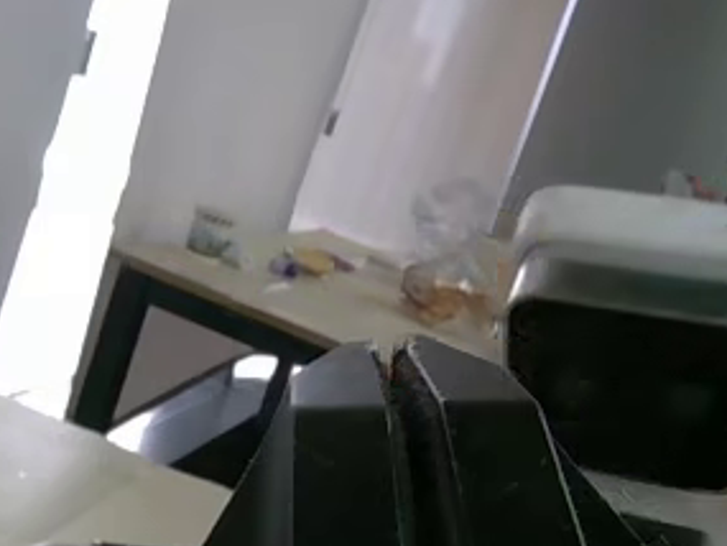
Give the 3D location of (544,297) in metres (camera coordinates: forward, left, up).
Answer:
(0.163, -0.029, -0.004)

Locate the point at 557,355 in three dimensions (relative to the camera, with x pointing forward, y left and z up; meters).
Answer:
(0.167, -0.032, -0.014)

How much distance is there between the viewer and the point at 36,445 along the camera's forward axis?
73.9 centimetres

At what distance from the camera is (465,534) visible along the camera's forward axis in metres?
0.065

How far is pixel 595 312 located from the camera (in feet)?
0.529

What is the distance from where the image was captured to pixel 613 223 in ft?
0.546

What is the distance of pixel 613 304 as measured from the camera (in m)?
0.160

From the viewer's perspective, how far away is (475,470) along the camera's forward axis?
0.227ft

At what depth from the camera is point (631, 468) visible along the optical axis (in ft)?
0.568

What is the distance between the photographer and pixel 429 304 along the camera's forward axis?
1783 millimetres

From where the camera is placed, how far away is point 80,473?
0.718 meters
